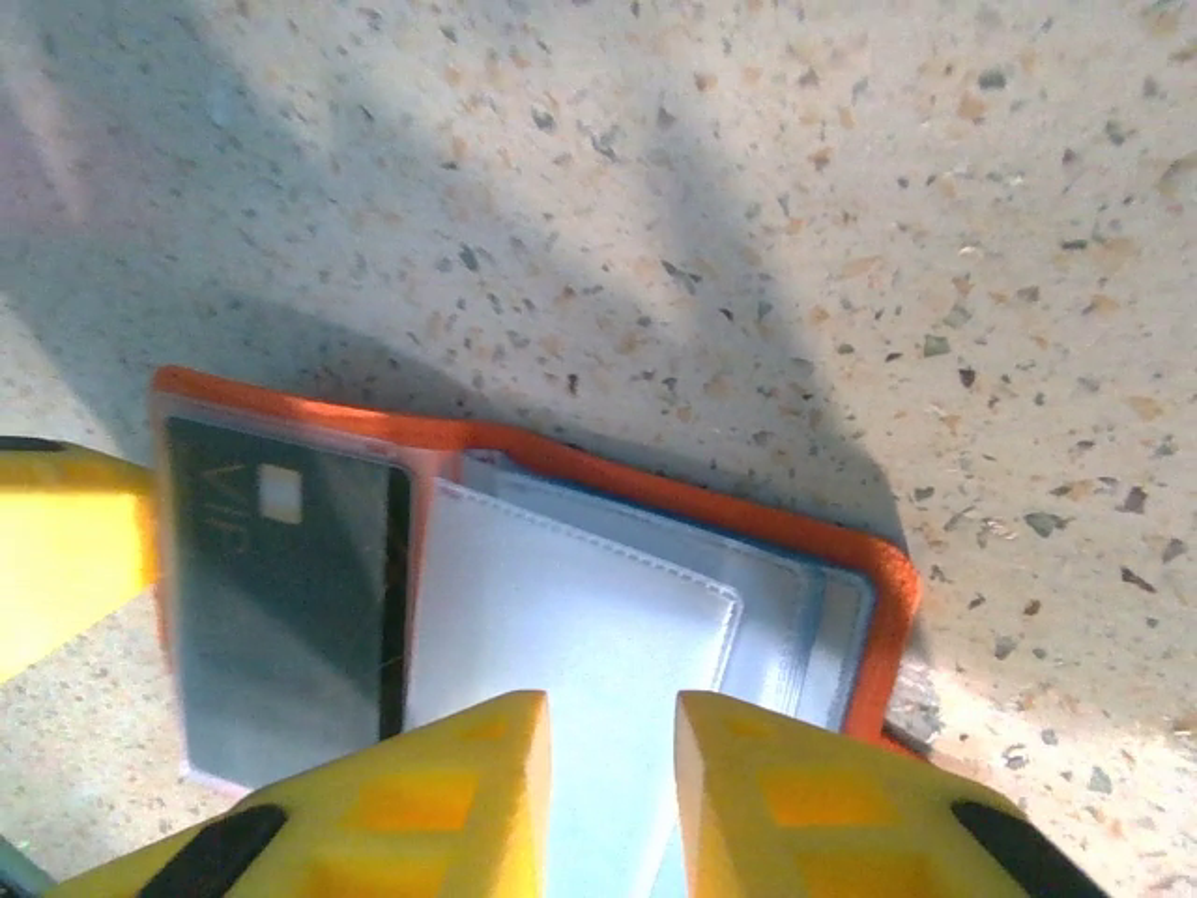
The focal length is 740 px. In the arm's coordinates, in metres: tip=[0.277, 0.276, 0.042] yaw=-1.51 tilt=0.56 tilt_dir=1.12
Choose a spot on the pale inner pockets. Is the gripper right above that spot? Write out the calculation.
Pale inner pockets: pixel (562, 635)
Where the gripper would land: (682, 656)
Error right in the image ≈ -0.021 m
Error up in the image ≈ 0.000 m
Image right, in the arm's axes = (cos(yaw), sin(yaw)) = (cos(-1.51), sin(-1.51)) = (0.061, -0.998)
Image up, in the arm's axes = (-sin(yaw), cos(yaw)) = (0.998, 0.061)
Move = error right * image right + error up * image up = -0.021 * (0.061, -0.998) + 0.000 * (0.998, 0.061) = (-0.001, 0.021) m
Target = tip + move = (0.277, 0.276) + (-0.001, 0.021) = (0.276, 0.297) m
Length of the move = sqrt((-0.001)^2 + 0.021^2) = 0.021 m
Lined up (within 0.02 m)? 0.021 >= 0.02, so no
